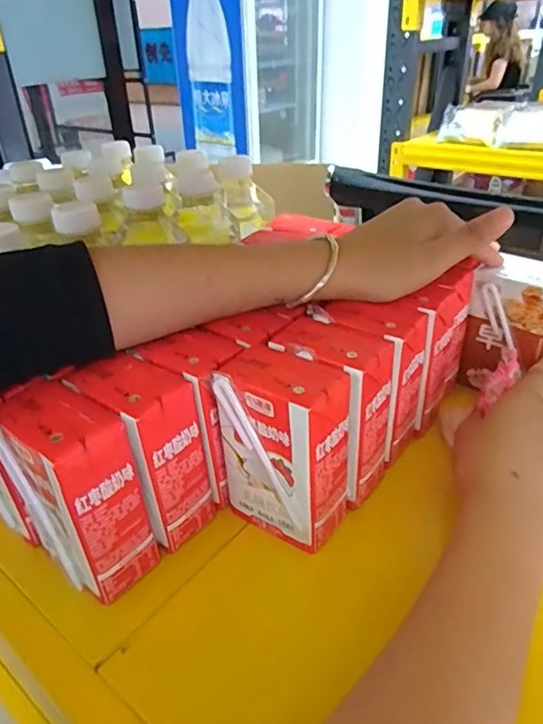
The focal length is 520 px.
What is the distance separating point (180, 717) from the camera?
9.83 inches

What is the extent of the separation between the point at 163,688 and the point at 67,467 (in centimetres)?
12.1

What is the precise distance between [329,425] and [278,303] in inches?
3.98

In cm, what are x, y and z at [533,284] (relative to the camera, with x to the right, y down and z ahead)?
(18.4, -5.5, 36.9)

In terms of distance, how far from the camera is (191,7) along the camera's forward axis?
7.939 feet

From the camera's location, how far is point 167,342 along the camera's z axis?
318 mm

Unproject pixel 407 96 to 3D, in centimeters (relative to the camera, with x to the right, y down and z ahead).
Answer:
(34.3, -66.8, 131.9)

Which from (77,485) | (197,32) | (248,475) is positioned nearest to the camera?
(77,485)

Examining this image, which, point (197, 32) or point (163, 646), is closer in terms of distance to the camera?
point (163, 646)

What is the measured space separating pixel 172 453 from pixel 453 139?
126.9cm

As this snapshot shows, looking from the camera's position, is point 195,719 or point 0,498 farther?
point 0,498

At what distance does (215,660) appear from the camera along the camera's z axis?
27.2cm

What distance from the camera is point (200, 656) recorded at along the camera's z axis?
27.2 centimetres

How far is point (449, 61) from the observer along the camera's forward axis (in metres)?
1.497

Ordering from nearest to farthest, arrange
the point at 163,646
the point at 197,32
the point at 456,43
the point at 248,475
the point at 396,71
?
the point at 163,646 → the point at 248,475 → the point at 396,71 → the point at 456,43 → the point at 197,32

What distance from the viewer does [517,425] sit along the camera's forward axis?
1.024ft

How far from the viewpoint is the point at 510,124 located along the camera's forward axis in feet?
4.016

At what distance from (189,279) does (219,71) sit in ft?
8.636

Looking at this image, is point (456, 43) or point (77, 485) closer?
point (77, 485)

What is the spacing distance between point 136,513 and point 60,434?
64 millimetres

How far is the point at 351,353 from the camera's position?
0.962 ft

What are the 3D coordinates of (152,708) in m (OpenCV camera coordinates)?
(-0.057, 0.167, 0.252)

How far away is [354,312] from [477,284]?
4.67 inches
